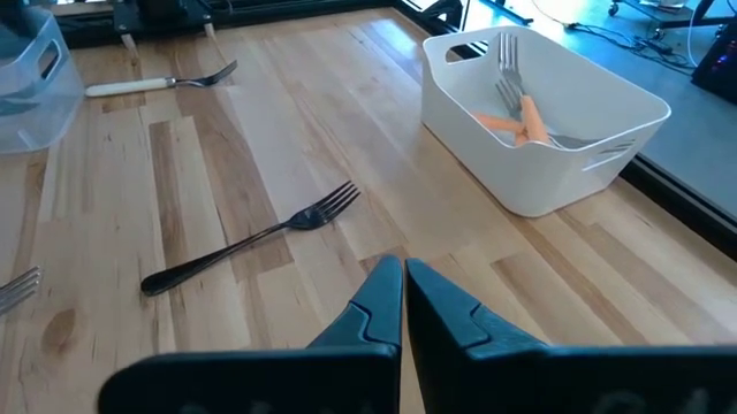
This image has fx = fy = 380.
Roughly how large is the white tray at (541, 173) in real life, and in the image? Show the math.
Physical size ≈ 20.0 cm
Opposite edges: (423, 68), (618, 172)
Apparent size = √((618 - 423)² + (172 - 68)²) = 221 px
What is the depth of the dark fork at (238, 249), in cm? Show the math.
Physical size ≈ 18.0 cm
Opposite edges: (145, 294), (359, 192)
Apparent size = √((359 - 145)² + (294 - 192)²) = 237 px
Distance = focal length · physical size / apparent size = 380 · 18.0 / 237 = 28.9 cm
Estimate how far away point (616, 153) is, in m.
0.303
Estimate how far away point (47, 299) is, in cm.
25.2
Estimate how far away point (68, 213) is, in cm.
30.5
